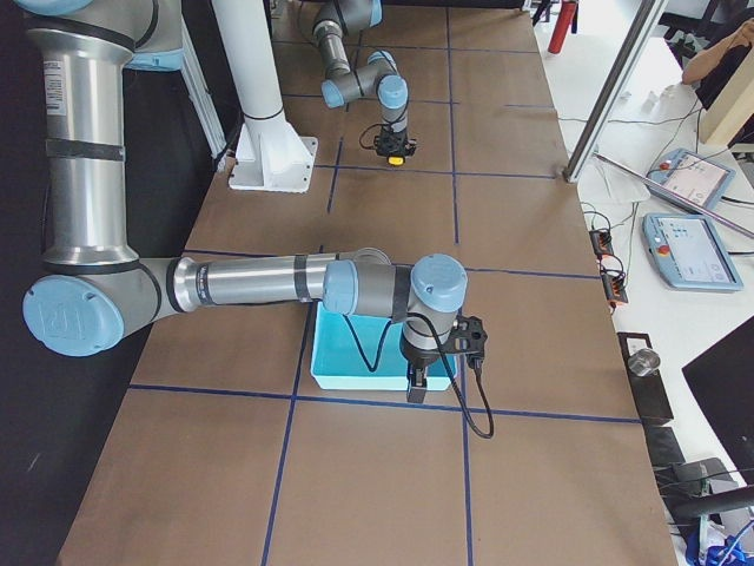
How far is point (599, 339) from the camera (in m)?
1.11
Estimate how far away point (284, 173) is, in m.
1.44
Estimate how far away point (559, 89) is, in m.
1.93
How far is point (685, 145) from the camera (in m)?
1.69
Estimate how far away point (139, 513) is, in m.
0.89
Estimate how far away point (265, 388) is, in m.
1.03
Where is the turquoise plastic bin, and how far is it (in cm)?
(350, 353), 107.3 cm
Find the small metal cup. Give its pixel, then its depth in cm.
(643, 361), 108.6 cm
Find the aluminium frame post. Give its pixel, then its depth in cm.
(647, 18), 101.8 cm
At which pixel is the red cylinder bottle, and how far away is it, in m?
(561, 28), 2.021 m
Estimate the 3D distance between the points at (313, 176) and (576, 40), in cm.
165.6
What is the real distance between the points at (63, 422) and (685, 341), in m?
1.58
